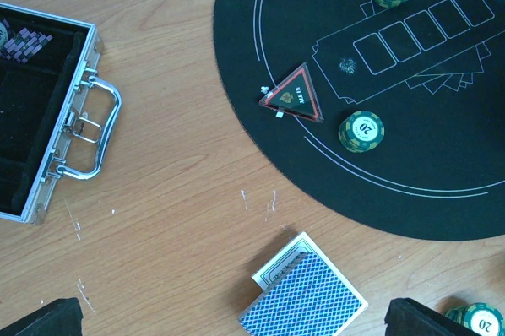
Only counting the approach direction, the blue diamond-backed card is forward of the fingertip plane by 5.8 inches.
To line up with the blue diamond-backed card, the gripper must shift right.
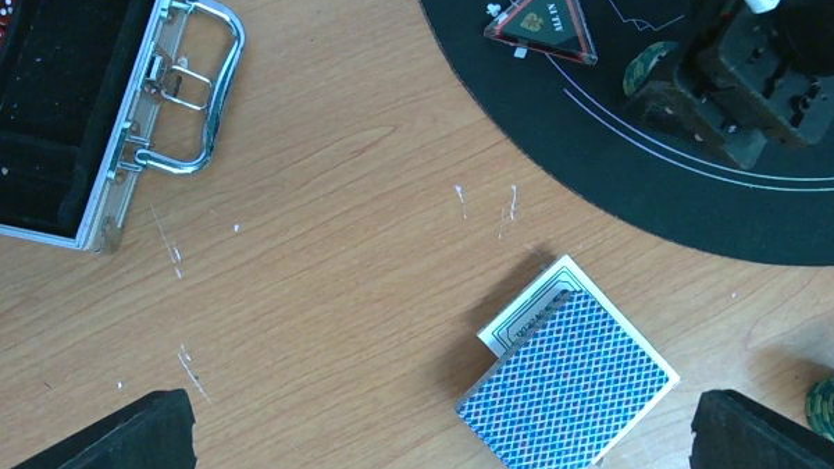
Only counting the approach direction, the blue-checked card is forward of the fingertip plane by 5.5 inches.
To line up with the blue-checked card, the gripper must shift right.
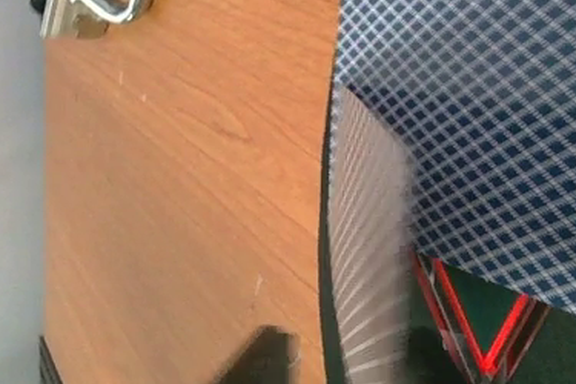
Only counting the approach direction, the blue-checked card near (519, 77) is forward of the fingertip plane by 1.5 inches.
To line up with the blue-checked card near (519, 77), the gripper must shift right.
